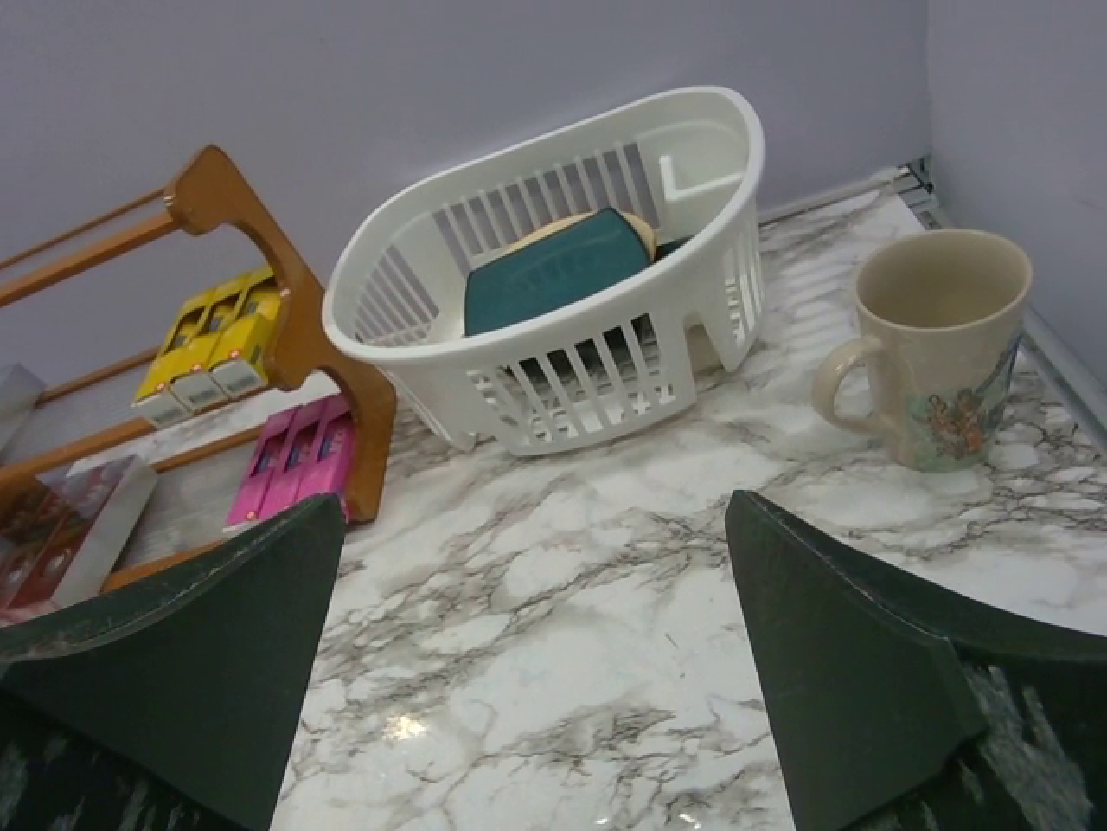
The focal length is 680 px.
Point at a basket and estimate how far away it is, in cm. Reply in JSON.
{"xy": [659, 172], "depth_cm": 69.9}
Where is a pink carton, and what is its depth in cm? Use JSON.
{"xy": [332, 449], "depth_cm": 64.6}
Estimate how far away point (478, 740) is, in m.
0.450
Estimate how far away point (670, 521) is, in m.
0.514
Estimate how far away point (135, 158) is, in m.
0.705
